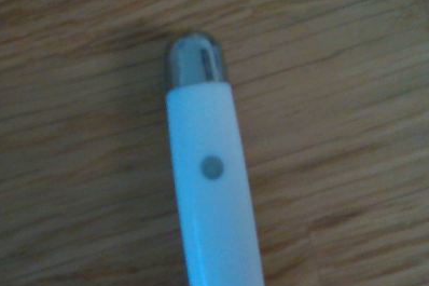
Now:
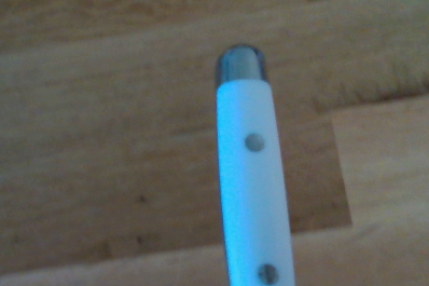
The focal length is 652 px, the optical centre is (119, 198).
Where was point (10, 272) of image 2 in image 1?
out of view
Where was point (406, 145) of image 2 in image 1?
out of view
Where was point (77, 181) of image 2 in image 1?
out of view
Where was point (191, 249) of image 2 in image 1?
out of view
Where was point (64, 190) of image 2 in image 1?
out of view
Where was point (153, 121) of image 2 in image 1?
out of view
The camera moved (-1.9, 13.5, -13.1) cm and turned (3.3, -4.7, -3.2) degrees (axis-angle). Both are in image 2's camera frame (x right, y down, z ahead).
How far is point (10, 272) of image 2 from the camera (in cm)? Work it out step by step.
Same point in image 1: out of view, so can't triangulate
Estimated depth ≈ 26.6 cm
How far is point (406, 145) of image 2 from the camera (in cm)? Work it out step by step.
Same point in image 1: out of view, so can't triangulate
Estimated depth ≈ 26.0 cm
